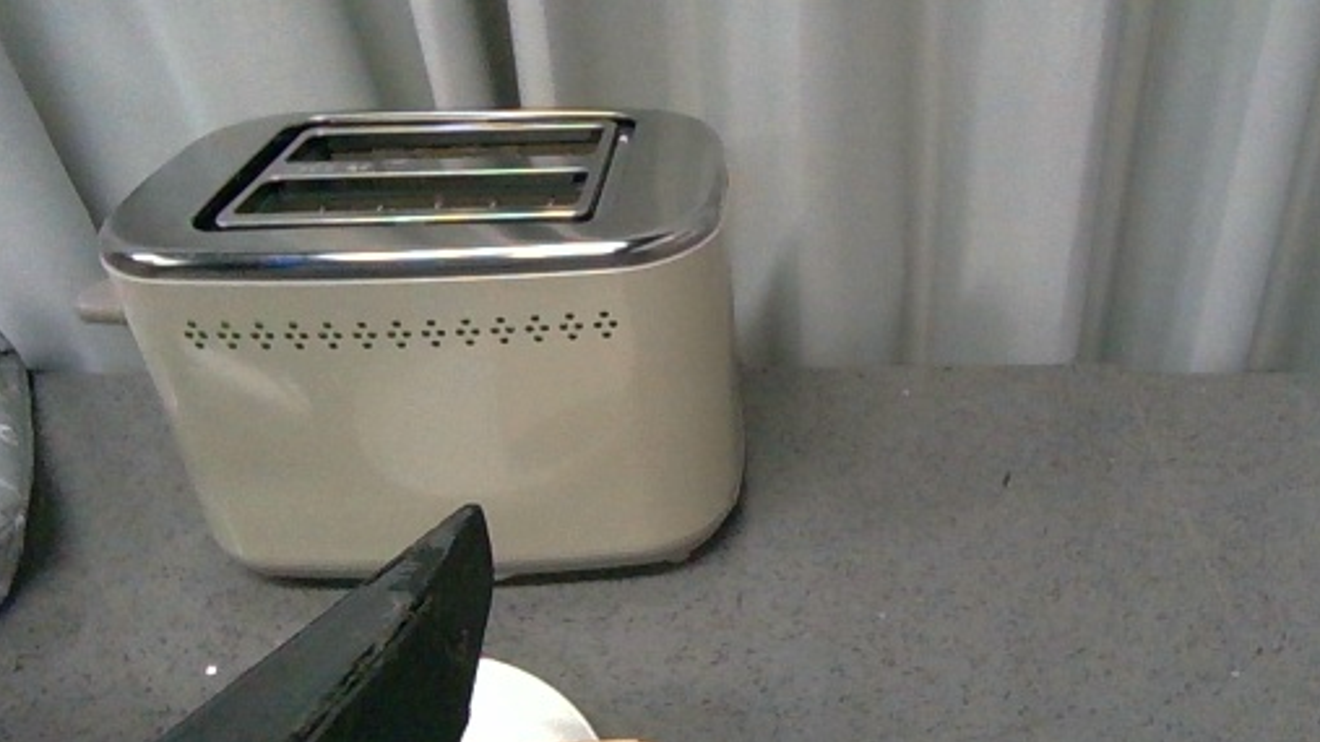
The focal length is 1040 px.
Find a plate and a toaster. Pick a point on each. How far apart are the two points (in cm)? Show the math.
Plate: at (516, 712), depth ≈ 41.0 cm
Toaster: at (402, 316), depth ≈ 39.9 cm
Gap across the image ≈ 16.3 cm
Depth gap = 41.0 - 39.9 = 1.1 cm
Straight-line distance = sqrt(gap across the image^2 + depth gap^2) = sqrt(16.3^2 + 1.1^2) = 16.3 cm
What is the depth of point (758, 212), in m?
0.626
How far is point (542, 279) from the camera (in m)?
0.396
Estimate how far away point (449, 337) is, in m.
0.405
